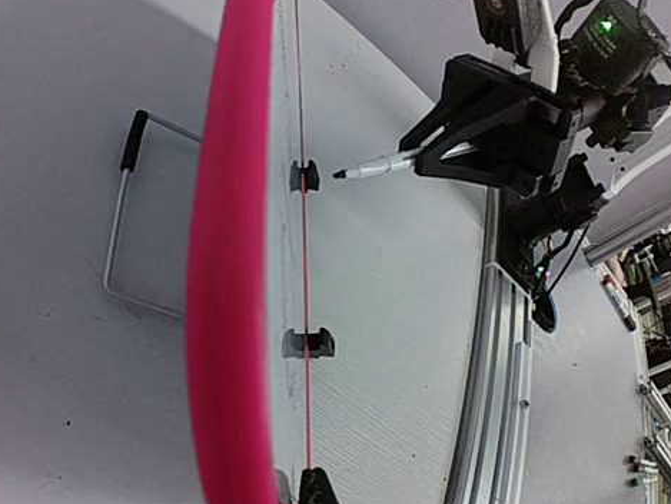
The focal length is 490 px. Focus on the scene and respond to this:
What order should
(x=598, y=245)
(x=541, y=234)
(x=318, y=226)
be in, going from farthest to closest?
(x=598, y=245) → (x=541, y=234) → (x=318, y=226)

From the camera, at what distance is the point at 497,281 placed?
1.917ft

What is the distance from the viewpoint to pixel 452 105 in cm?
29.3

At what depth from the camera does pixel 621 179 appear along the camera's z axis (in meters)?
0.541

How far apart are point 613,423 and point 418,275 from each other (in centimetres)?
47.9

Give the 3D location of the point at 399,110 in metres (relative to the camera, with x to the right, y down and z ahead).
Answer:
(0.091, -0.193, 0.651)

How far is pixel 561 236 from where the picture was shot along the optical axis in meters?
0.633

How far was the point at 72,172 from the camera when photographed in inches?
11.83

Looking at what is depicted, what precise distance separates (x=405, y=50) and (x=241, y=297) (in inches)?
30.77

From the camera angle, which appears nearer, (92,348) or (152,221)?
(92,348)

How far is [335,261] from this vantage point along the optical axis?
0.430m

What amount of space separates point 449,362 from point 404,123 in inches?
12.97

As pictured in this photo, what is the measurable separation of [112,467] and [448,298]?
0.380 metres

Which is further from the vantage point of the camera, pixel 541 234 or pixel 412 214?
pixel 541 234

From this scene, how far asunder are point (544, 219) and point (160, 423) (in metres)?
0.556

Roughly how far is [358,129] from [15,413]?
1.511 feet

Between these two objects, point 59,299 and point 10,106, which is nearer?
point 59,299

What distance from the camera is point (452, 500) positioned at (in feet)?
1.271

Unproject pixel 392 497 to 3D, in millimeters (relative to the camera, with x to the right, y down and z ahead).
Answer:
(48, 193, 352)

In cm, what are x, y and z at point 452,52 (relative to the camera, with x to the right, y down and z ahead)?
(19.3, -31.7, 72.4)

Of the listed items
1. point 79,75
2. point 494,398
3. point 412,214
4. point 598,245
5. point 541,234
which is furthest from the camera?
point 598,245

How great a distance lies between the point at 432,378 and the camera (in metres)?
0.444

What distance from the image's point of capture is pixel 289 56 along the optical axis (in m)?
0.544
